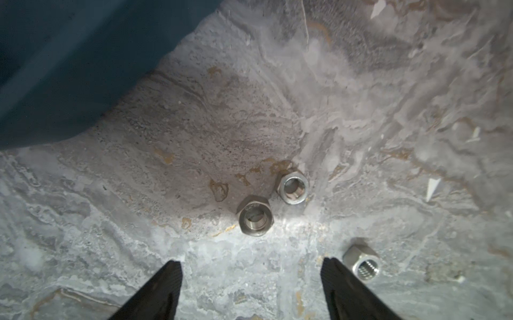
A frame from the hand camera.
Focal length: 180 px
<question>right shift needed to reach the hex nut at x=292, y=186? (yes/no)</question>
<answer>Yes</answer>
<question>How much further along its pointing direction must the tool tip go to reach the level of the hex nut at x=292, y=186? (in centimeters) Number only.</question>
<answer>4.5</answer>
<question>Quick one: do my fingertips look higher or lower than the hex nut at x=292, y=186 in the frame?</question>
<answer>Lower</answer>
